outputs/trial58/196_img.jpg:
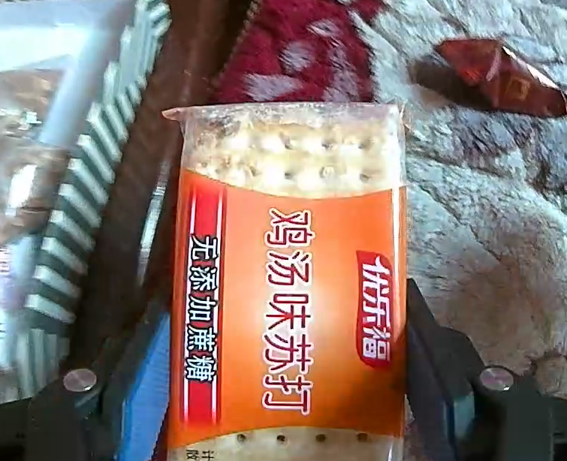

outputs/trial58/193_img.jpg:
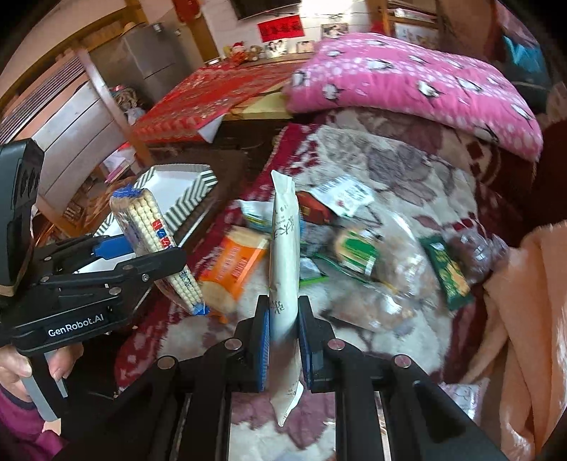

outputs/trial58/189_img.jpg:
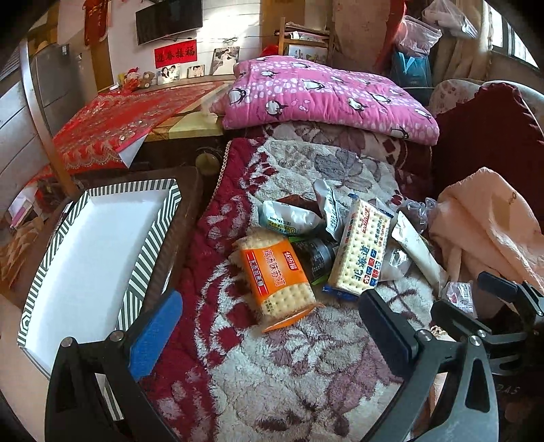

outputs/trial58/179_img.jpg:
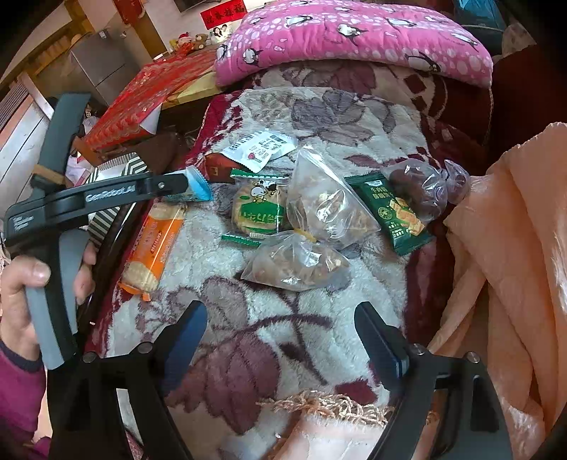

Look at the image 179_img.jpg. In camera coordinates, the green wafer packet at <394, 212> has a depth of 179 mm.
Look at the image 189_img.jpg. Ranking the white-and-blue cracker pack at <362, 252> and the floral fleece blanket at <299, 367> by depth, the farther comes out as the white-and-blue cracker pack.
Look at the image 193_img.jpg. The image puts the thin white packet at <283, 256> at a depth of 100 mm.
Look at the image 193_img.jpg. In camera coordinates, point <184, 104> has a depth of 922 mm.
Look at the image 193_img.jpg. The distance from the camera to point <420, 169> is 298 mm.
